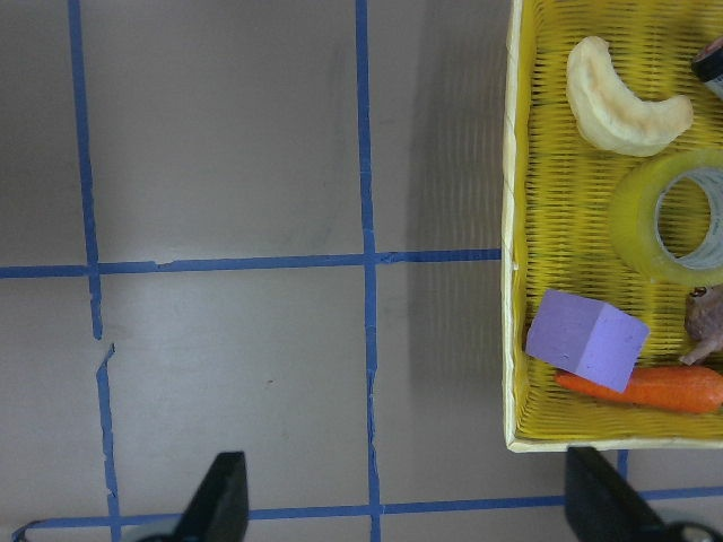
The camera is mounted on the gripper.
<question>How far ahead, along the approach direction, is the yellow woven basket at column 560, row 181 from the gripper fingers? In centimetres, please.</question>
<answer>31.4</answer>
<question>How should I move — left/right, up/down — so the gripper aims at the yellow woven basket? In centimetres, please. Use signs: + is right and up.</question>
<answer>[+15.8, +10.6]</answer>
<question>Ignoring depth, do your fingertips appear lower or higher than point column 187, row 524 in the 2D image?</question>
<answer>higher</answer>
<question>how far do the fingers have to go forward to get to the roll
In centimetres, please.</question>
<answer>27.3</answer>
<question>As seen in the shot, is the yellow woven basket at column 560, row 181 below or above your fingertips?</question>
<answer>above</answer>
